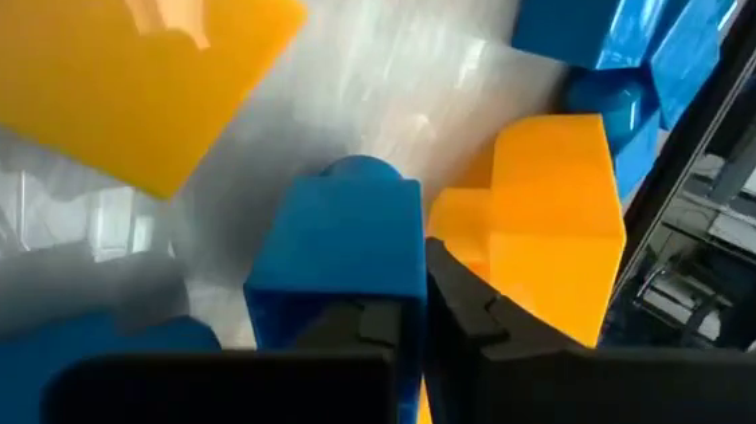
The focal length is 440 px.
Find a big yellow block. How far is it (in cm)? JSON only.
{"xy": [527, 220], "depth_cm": 14.4}
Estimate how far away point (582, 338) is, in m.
0.162
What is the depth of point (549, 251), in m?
0.140
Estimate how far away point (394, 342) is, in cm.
6.0
